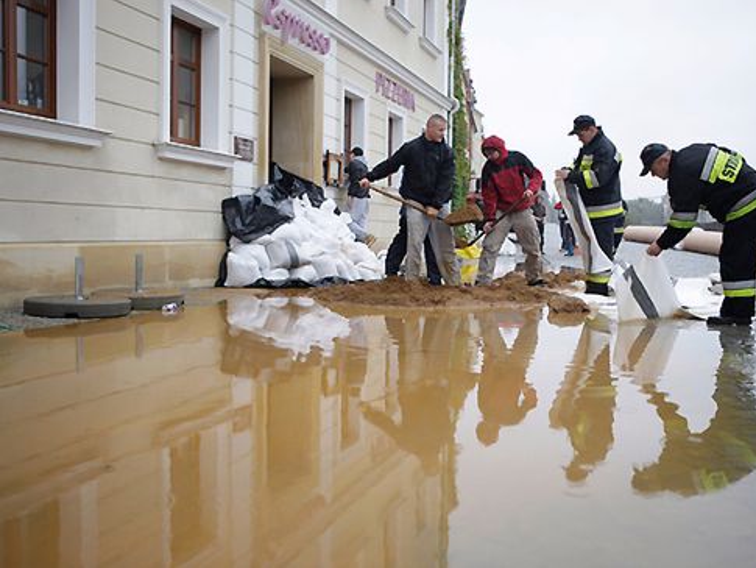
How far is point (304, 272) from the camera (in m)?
8.164
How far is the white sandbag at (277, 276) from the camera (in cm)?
802.7
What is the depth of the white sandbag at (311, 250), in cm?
842.2
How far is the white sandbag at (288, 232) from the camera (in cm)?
825.8
